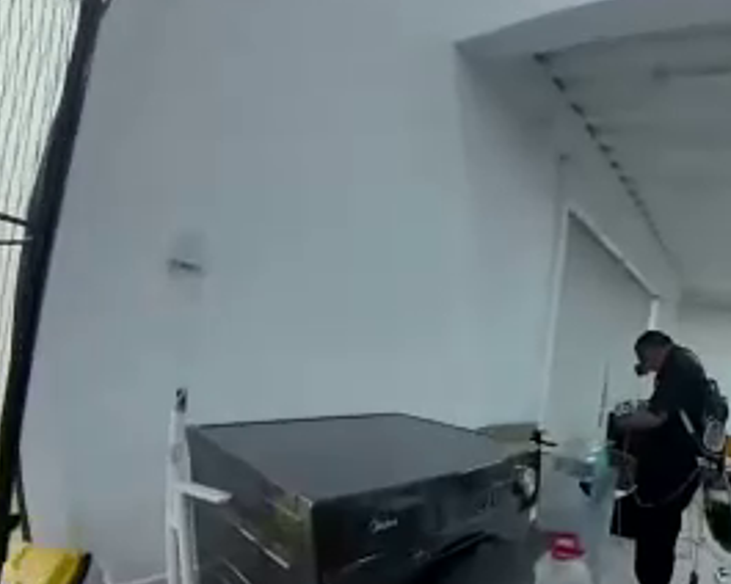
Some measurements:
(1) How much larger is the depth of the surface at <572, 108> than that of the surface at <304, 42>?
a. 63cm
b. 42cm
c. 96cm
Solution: c.
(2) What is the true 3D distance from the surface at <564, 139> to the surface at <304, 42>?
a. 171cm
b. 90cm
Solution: a.
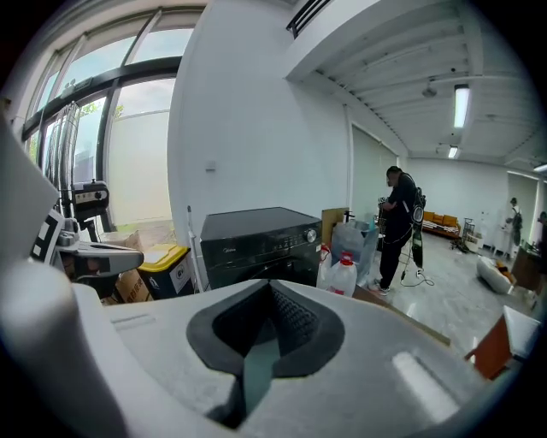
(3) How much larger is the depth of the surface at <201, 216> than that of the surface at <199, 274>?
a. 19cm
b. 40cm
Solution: b.
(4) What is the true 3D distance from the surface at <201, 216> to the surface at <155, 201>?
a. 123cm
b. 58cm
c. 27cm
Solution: b.
